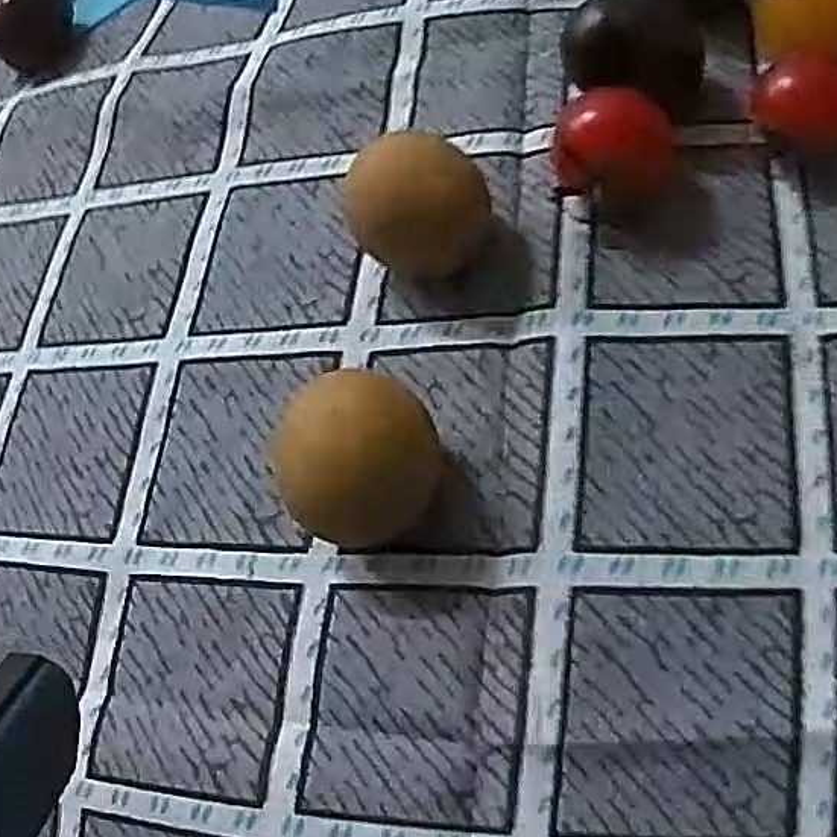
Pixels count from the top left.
If the red fruit @ [611, 129] were pushed directly toward the centre of the photo, which way would it move in the image, left or right? Left.
If the photo were cut vertically halfway between the red fruit @ [611, 129] and the tan round fruit @ [357, 459], would the red fruit @ [611, 129] be on the right or left piece? Right.
